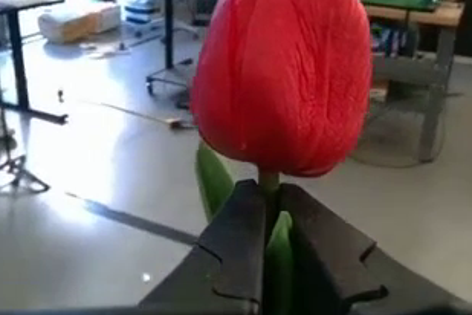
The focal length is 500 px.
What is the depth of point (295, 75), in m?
0.097
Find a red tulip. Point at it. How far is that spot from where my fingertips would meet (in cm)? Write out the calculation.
Where the fingertips would meet: at (281, 204), depth ≈ 10.9 cm
Red tulip: at (280, 58), depth ≈ 9.6 cm
Ahead = object depth − fingertip depth = 9.6 − 10.9 = -1.3 cm
Right of the fingertips ≈ -0.1 cm
Down from the fingertips ≈ -3.0 cm
Distance = √(ahead² + right² + down²) = √((-1.3)² + (-0.1)² + (-3.0)²) = 3.3 cm
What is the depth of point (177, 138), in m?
3.185
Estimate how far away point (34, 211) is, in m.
2.359
